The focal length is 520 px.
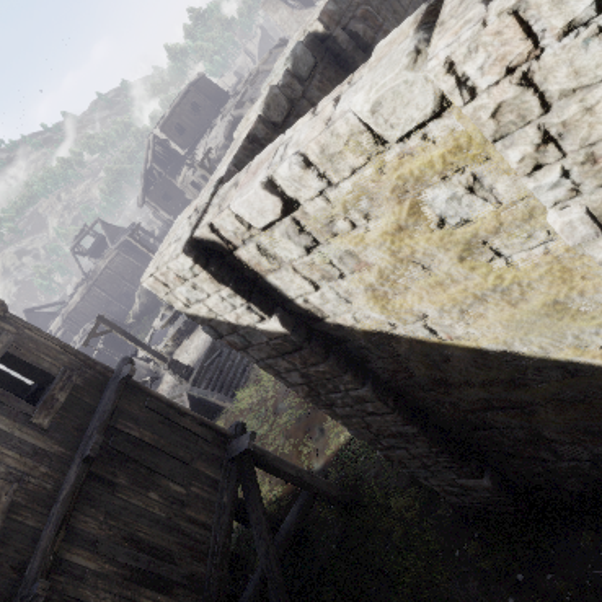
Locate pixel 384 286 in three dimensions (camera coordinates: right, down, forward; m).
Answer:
(0.84, -0.14, 5.52)

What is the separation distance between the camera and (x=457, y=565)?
9465mm

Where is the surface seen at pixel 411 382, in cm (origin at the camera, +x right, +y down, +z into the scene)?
(144, 109, 700)

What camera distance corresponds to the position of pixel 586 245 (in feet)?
12.9

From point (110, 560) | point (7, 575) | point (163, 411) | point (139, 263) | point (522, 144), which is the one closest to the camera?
point (522, 144)

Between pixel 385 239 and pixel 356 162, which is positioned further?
pixel 385 239

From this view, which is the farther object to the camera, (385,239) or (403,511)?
(403,511)

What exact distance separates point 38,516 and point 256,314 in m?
4.48

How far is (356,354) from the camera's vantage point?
6905 millimetres

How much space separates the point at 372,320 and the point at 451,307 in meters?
1.01

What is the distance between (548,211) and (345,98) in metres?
1.79

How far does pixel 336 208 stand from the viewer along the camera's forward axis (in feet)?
15.9

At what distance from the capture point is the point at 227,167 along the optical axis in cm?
686

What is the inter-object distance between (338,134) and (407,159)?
57 cm

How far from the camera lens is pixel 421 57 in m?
3.54

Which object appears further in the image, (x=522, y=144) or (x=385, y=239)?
(x=385, y=239)

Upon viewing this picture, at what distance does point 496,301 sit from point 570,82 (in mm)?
2397

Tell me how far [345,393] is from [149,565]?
4.10m

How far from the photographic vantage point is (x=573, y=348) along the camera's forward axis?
17.4ft

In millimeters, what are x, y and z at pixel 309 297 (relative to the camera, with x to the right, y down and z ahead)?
(73, -26, 6216)

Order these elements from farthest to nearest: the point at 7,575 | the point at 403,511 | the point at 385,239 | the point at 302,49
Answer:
the point at 403,511 > the point at 302,49 > the point at 7,575 > the point at 385,239

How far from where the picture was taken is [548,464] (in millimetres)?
7536

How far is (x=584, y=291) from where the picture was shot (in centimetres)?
467
